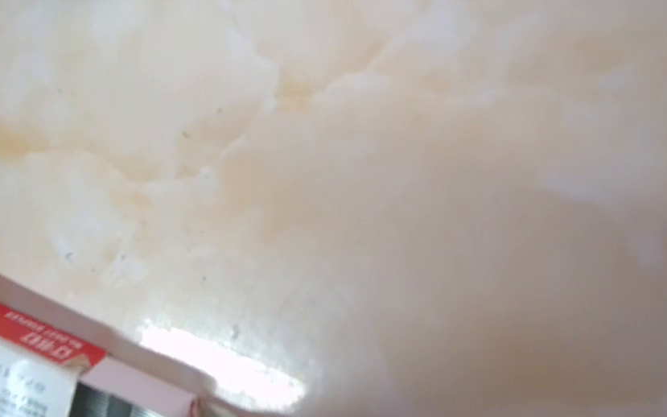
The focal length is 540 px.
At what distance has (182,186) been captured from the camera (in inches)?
3.79

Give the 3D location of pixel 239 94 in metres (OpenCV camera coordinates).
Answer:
(-0.017, -0.018, 0.092)

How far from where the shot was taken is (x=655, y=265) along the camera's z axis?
82 mm

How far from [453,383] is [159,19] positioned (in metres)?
0.076

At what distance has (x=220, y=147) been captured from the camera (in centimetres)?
9.4

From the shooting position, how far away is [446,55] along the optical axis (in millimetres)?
84

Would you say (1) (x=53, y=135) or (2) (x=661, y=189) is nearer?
(2) (x=661, y=189)

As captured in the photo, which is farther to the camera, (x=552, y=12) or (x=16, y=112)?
(x=16, y=112)

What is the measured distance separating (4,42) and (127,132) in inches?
1.37

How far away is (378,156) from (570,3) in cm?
3.2

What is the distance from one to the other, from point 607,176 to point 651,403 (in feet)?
0.099

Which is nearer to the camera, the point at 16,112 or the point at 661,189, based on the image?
the point at 661,189

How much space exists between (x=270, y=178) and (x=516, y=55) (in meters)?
0.041

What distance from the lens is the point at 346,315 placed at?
9.2cm

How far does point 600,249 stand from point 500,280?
0.045 ft

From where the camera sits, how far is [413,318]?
0.089 metres

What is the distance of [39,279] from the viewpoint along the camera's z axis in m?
0.105

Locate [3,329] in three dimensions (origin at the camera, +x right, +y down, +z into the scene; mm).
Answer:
(-67, 23, 100)

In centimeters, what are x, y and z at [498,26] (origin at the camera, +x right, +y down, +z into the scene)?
(2.3, -2.5, 8.2)

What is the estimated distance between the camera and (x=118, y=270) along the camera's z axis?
0.101m

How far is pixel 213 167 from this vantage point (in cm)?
9.4
